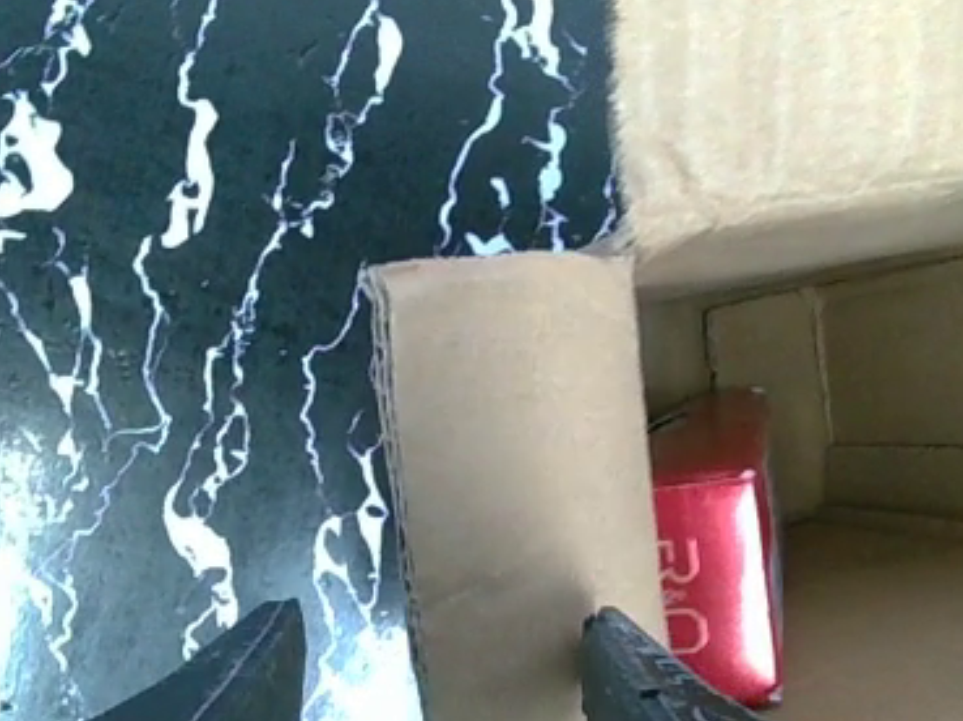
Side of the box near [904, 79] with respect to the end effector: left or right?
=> Right
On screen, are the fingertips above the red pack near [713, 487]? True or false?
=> False
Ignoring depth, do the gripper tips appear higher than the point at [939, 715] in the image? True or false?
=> True
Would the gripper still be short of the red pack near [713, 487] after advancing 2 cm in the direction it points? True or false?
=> True
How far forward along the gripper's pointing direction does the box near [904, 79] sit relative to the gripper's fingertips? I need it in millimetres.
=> Approx. 76 mm
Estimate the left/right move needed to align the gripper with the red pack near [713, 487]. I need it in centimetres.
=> 5.2 cm to the right
